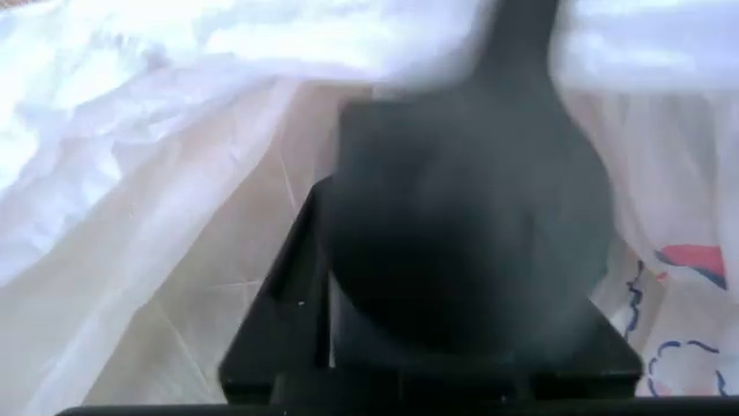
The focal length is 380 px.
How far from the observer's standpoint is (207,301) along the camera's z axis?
0.15 m

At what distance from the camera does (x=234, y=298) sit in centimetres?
15.5

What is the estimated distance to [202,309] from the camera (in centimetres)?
15.3

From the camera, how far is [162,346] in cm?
15.0

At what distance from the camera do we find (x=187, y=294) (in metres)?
0.15

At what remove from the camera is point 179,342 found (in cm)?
15.1

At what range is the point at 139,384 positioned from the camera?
0.15 metres

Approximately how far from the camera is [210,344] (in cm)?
15.2

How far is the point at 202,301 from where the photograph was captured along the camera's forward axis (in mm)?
154
